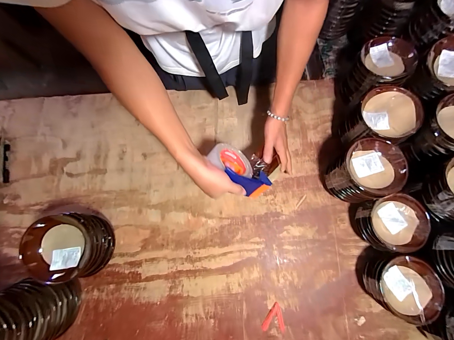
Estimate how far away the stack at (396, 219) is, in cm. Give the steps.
Opposite edges: (352, 223), (431, 223)
Actual size ~ 21.4 cm
Size in pixels = 431 - 352 = 79 px
Focal length ~ 230 px
Distance = focal length * actual size / size in pixels = 230 * 21.4 / 79 = 62.3 cm
